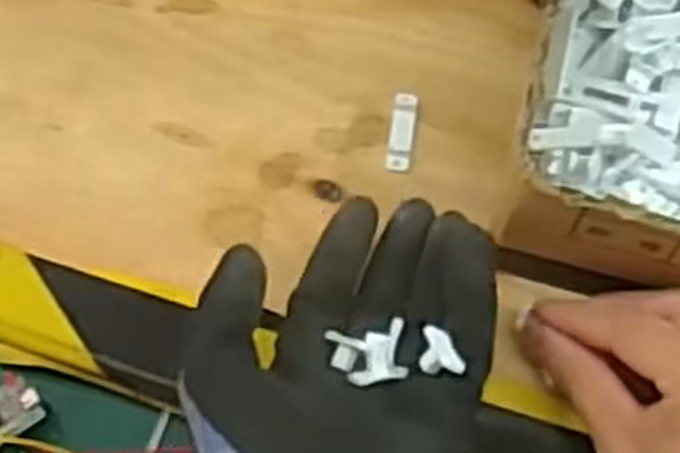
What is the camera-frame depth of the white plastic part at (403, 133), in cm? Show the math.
Edges: (407, 92), (396, 173)
Physical size across the view: about 3.4 cm
Size in the image = sqrt((407 - 396)^2 + (173 - 92)^2) = 82 px
Focal length: about 1180 px
Depth = focal length * physical size / size in the image = 1180 * 3.4 / 82 = 48.9 cm
